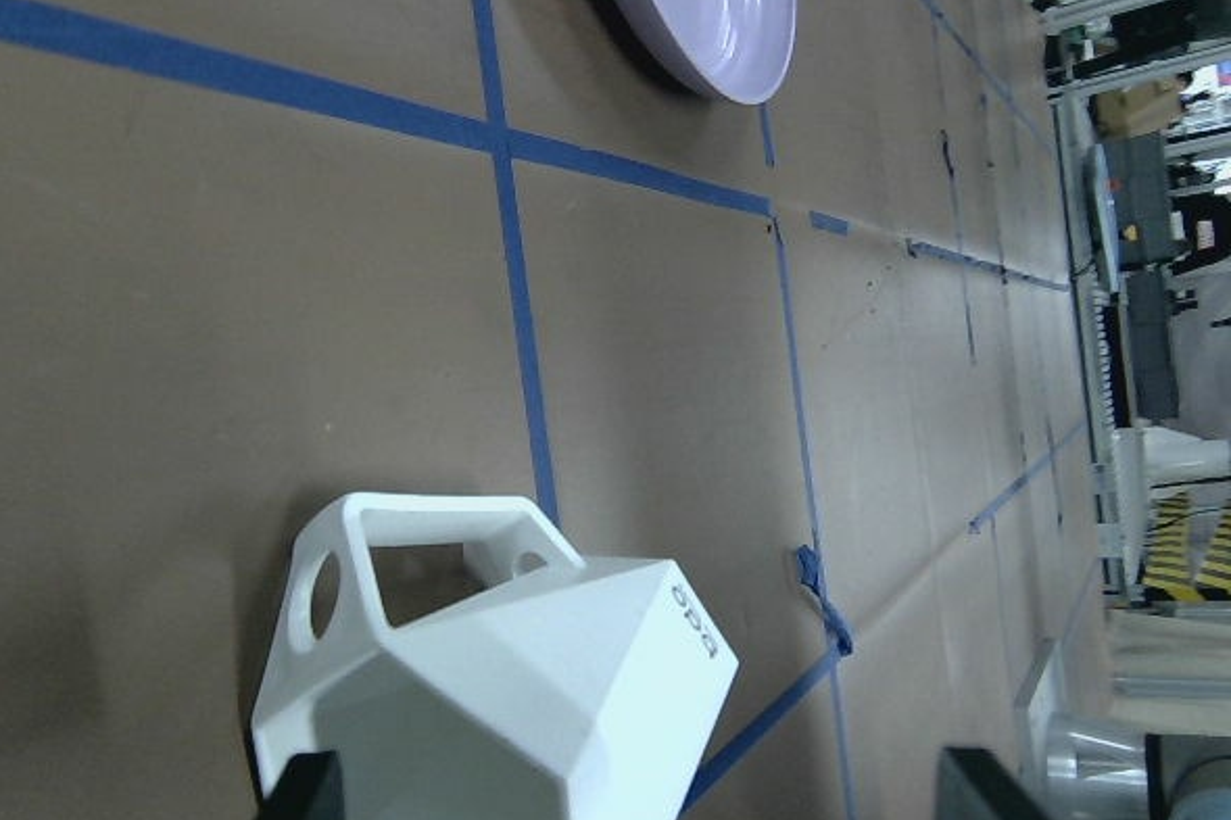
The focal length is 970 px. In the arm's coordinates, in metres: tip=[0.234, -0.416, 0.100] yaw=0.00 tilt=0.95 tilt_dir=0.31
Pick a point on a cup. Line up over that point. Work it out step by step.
Cup: at (501, 735)
Going straight down, the gripper lands at: (511, 744)
Offset right in the picture ≈ 0.000 m
Offset up in the picture ≈ 0.002 m
Picture right, in the arm's axes = (cos(yaw), sin(yaw)) = (cos(0.00), sin(0.00)) = (1.000, 0.000)
Picture up, in the arm's axes = (-sin(yaw), cos(yaw)) = (0.000, 1.000)
Move = offset right * picture right + offset up * picture up = 0.000 * (1.000, 0.000) + 0.002 * (0.000, 1.000) = (0.000, 0.002) m
Goal = tip + move = (0.234, -0.416) + (0.000, 0.002) = (0.234, -0.414) m
Length of the move = sqrt(0.000^2 + 0.002^2) = 0.002 m
Lined up before the move (within 0.02 m)? 0.002 < 0.02, so yes
